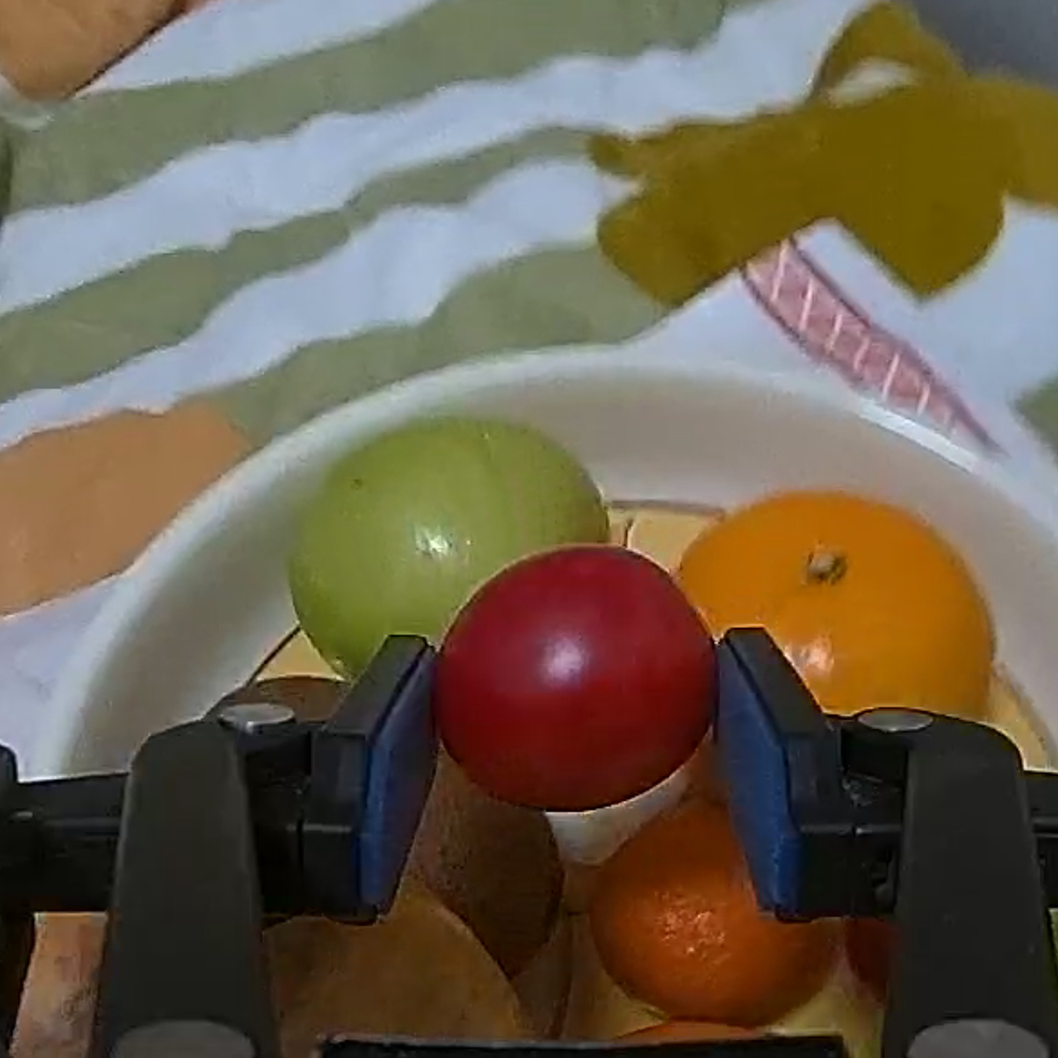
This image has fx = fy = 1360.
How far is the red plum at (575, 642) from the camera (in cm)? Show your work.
Physical size ≈ 3.0 cm
Edge pixels: (575, 545), (575, 812)
Apparent size = 812 − 545 = 267 px
Distance from the camera = focal length × physical size ÷ apparent size = 1360 × 3.0 ÷ 267 = 15.3 cm
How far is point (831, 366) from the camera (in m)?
0.32
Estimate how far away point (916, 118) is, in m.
0.49
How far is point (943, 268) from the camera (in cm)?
45.3
